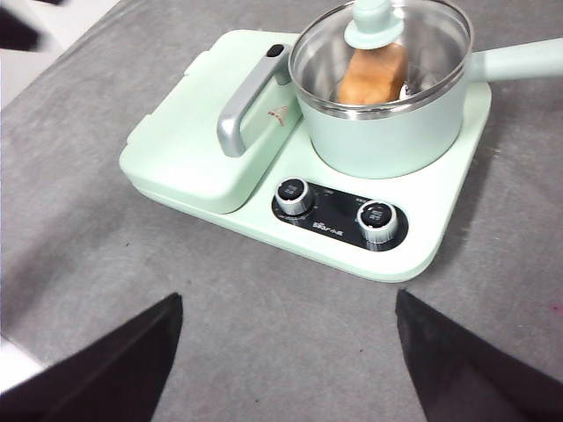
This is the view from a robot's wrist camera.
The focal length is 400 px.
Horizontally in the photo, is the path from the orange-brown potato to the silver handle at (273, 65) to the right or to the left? left
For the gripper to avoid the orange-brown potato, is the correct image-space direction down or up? down
